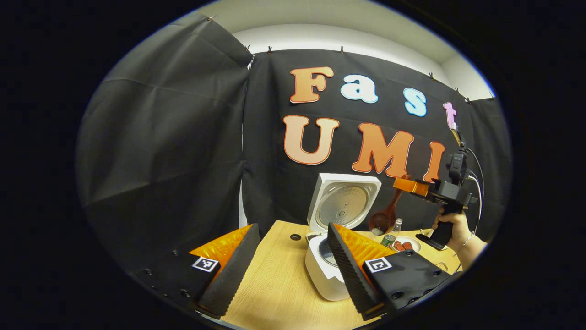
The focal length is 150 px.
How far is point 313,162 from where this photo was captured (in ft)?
2.779

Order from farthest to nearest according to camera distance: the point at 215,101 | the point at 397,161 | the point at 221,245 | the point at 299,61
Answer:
the point at 299,61 → the point at 397,161 → the point at 215,101 → the point at 221,245

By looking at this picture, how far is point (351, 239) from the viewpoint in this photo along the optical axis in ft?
0.348

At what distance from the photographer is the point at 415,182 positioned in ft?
0.710

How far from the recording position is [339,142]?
0.785 metres

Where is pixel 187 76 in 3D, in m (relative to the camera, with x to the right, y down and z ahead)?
(-0.460, -0.450, 0.395)

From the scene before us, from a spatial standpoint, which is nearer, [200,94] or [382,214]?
[382,214]

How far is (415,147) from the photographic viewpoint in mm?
658

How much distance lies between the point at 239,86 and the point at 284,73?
31.9 centimetres

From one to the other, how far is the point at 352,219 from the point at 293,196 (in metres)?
0.492

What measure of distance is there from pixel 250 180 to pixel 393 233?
0.916m

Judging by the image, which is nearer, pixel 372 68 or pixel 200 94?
pixel 200 94

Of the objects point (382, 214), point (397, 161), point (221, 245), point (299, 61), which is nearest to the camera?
point (221, 245)

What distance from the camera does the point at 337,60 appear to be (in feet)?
2.323

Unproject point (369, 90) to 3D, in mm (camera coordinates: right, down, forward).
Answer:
(476, -532, 695)

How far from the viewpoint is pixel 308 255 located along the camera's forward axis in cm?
41.4

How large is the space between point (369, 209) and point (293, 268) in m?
0.389

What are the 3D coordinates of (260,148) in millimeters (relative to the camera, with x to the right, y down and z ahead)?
(-206, -137, 932)

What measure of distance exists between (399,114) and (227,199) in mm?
1231

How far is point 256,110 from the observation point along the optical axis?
2.918 ft

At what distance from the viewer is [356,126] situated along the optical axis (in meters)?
0.747

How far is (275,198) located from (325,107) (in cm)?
75.7

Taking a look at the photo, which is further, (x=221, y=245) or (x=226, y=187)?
(x=226, y=187)
